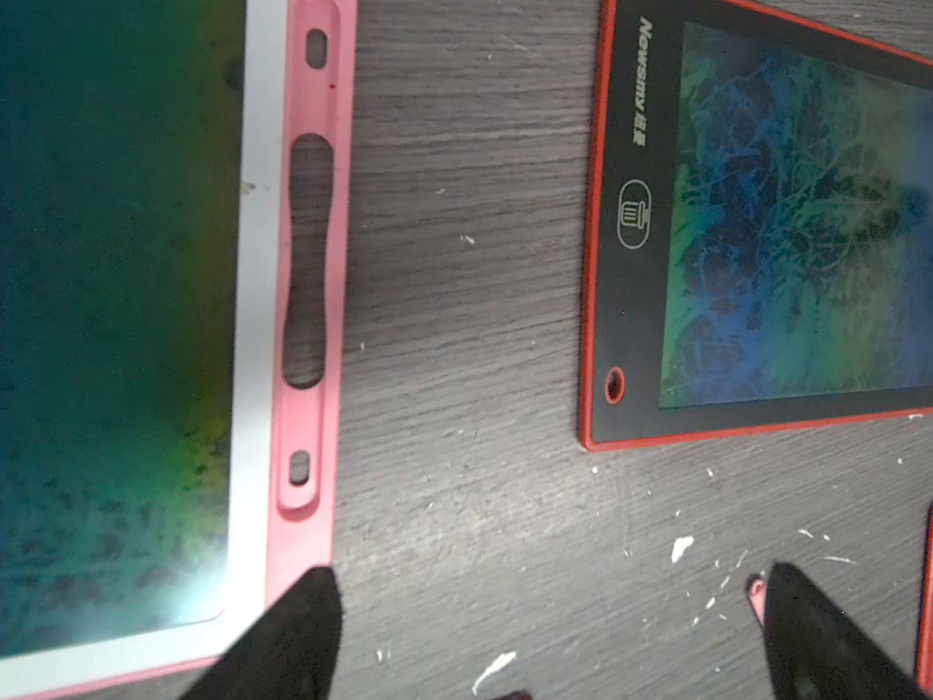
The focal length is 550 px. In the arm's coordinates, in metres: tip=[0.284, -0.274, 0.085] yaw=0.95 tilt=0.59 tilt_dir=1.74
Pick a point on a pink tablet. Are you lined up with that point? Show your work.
Pink tablet: at (262, 242)
Where the gripper would land: (432, 470)
Gap right in the image ≈ -0.042 m
Gap up in the image ≈ 0.061 m
Image right, in the arm's axes = (cos(yaw), sin(yaw)) = (cos(0.95), sin(0.95)) = (0.582, 0.813)
Image up, in the arm's axes = (-sin(yaw), cos(yaw)) = (-0.813, 0.582)
Move = gap right × image right + gap up × image up = -0.042 × (0.582, 0.813) + 0.061 × (-0.813, 0.582) = (-0.074, 0.001) m
New position = tip + move = (0.284, -0.274) + (-0.074, 0.001) = (0.210, -0.273) m
Length of the move = √((-0.074)² + 0.001²) = 0.074 m
Lined up (within 0.02 m)? 0.074 ≥ 0.02, so no
